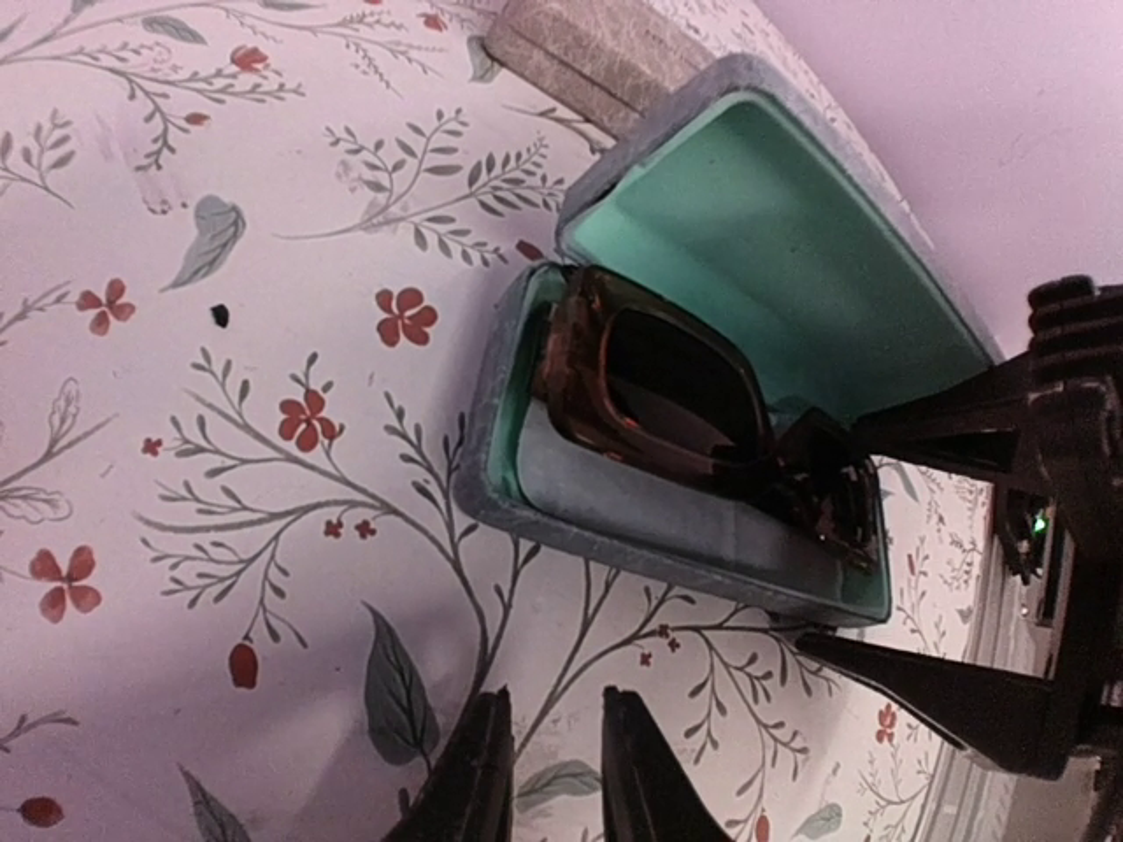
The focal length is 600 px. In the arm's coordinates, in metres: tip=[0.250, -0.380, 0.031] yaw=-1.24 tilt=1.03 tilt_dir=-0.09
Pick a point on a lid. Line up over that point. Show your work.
Lid: at (734, 206)
Spot straight below the gripper: (486, 708)
Error right in the image ≈ 0.025 m
Error up in the image ≈ 0.104 m
Image right, in the arm's axes = (cos(yaw), sin(yaw)) = (cos(-1.24), sin(-1.24)) = (0.325, -0.946)
Image up, in the arm's axes = (-sin(yaw), cos(yaw)) = (0.946, 0.325)
Move = error right · image right + error up · image up = 0.025 · (0.325, -0.946) + 0.104 · (0.946, 0.325) = (0.107, 0.010) m
Target = tip + move = (0.250, -0.380) + (0.107, 0.010) = (0.357, -0.370) m
Distance to move = √(0.107² + 0.010²) = 0.107 m
Already lined up (within 0.02 m)? 0.107 ≥ 0.02, so no
